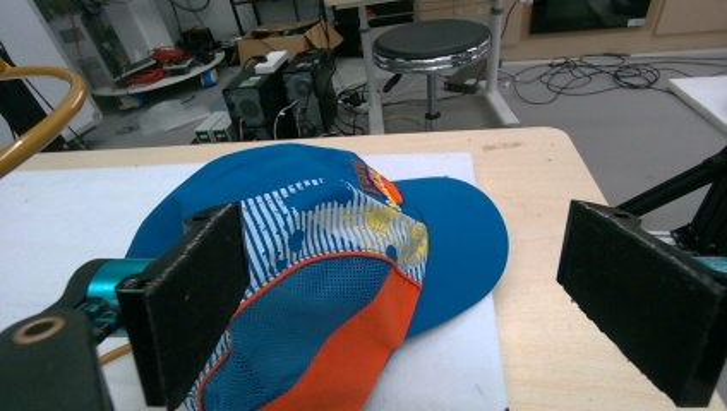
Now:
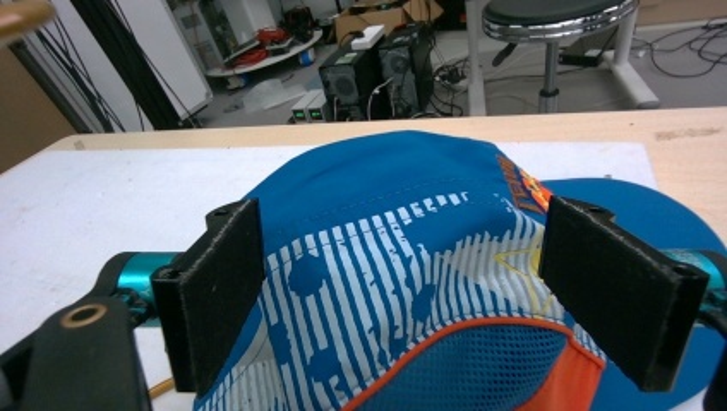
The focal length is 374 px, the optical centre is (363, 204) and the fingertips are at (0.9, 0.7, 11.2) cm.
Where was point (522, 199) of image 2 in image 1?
[366, 186]
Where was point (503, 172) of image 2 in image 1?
[355, 169]
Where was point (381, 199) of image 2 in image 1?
[269, 184]
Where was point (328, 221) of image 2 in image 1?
[236, 198]
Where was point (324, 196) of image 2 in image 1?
[232, 184]
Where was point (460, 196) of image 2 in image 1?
[318, 180]
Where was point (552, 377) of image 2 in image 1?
[384, 292]
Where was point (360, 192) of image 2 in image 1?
[256, 181]
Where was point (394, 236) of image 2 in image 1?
[277, 204]
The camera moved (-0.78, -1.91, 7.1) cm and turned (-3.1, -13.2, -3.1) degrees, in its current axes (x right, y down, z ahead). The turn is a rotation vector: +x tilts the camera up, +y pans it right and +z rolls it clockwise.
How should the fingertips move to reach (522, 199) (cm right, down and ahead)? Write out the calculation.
In image 1: (366, 186)
Lens distortion: small
With the camera's turn undone = (366, 186) rotated by (3.1, 13.2, 3.1) degrees = (456, 167)
Parallax in x = 456 - 522 = -66 px
Pixels from centre = 456 - 363 = 93 px
Depth = (focal length * move right - pixels from centre * move ahead) / parallax = (374 * (-0.78) - 93 * 7.1) / (-66) = (-291.72 - 660.3) / (-66) = -952.02 / (-66) = 14.4 cm
Right of the camera = (x - centre x) * depth / focal length = (522 - 363) * 14.4 / 374 = 6.1 cm
Down from the camera = (y - centre y) * depth / focal length = (199 - 204) * 14.4 / 374 = -0.2 cm
From the fingertips = (right, down, depth) - fingertips = (6.1, -0.2, 14.4) - (0.9, 0.7, 11.2) = (5.2, -0.9, 3.2) cm
Is that point where the fingertips would close? no
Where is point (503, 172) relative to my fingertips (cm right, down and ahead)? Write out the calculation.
In image 1: (355, 169)
Lens distortion: small
With the camera's turn undone = (355, 169) rotated by (3.1, 13.2, 3.1) degrees = (445, 149)
Parallax in x = 445 - 503 = -58 px
Pixels from centre = 445 - 363 = 82 px
Depth = (focal length * move right - pixels from centre * move ahead) / parallax = (374 * (-0.78) - 82 * 7.1) / (-58) = (-291.72 - 582.2) / (-58) = -873.92 / (-58) = 15.1 cm
Right of the camera = (x - centre x) * depth / focal length = (503 - 363) * 15.1 / 374 = 5.7 cm
Down from the camera = (y - centre y) * depth / focal length = (172 - 204) * 15.1 / 374 = -1.3 cm
From the fingertips = (right, down, depth) - fingertips = (5.7, -1.3, 15.1) - (0.9, 0.7, 11.2) = (4.8, -2.0, 3.9) cm
Is that point where the fingertips would close? no
